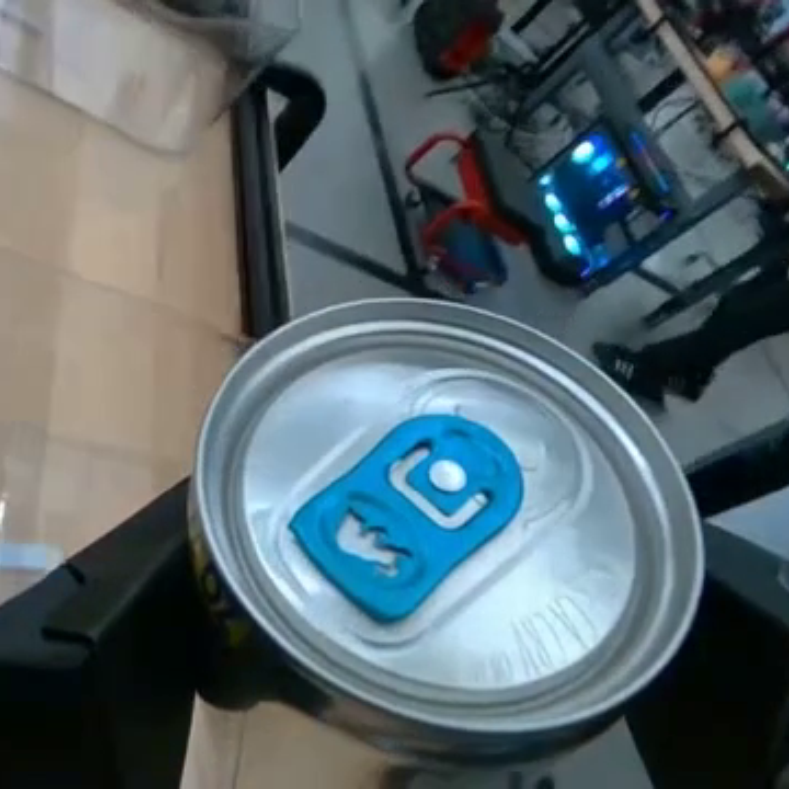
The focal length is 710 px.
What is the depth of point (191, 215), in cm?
42.2
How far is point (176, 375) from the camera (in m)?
0.350
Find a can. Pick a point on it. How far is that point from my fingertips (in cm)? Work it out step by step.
Where the fingertips would meet: pixel (392, 510), depth ≈ 10.9 cm
Can: pixel (446, 527), depth ≈ 7.6 cm
Ahead = object depth − fingertip depth = 7.6 − 10.9 = -3.3 cm
Right of the fingertips ≈ 0.3 cm
Down from the fingertips ≈ -0.4 cm
Total distance = √(ahead² + right² + down²) = √((-3.3)² + 0.3² + (-0.4)²) = 3.3 cm
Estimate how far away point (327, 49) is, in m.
2.834
